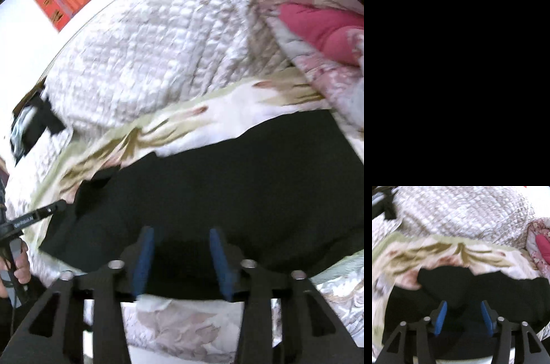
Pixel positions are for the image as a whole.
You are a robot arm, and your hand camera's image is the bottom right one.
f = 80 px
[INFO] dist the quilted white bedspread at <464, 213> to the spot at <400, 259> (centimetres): 38.0
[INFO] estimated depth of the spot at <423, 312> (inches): 5.8
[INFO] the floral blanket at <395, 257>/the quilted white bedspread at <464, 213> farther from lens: quilted white bedspread
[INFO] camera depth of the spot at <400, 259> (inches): 8.6
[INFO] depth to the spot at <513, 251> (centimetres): 41.0
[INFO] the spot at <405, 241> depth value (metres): 0.332
